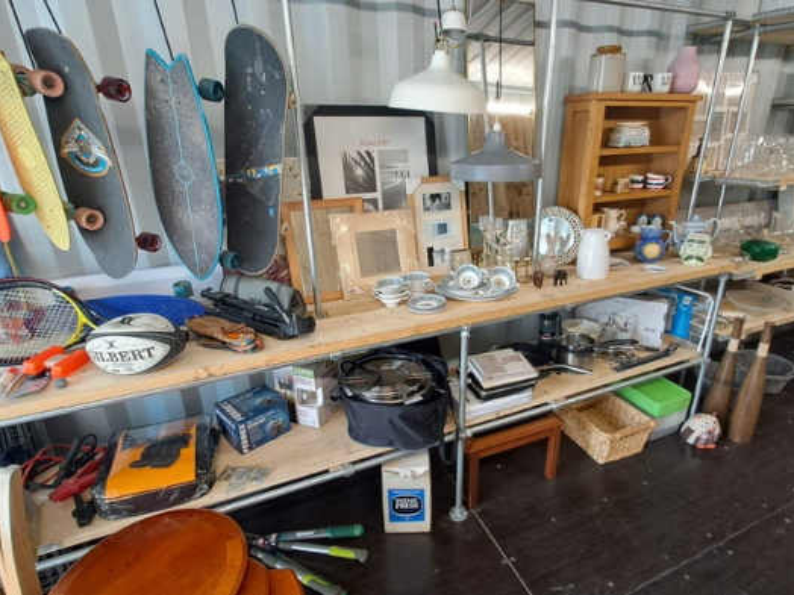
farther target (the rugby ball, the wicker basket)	The wicker basket.
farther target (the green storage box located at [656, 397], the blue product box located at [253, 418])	The green storage box.
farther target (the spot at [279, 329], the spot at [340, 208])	The spot at [340, 208].
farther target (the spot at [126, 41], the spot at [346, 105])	The spot at [346, 105].
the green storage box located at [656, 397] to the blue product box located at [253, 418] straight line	163 centimetres.
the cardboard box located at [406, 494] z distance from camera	178 centimetres.
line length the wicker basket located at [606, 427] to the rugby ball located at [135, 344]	182 centimetres.
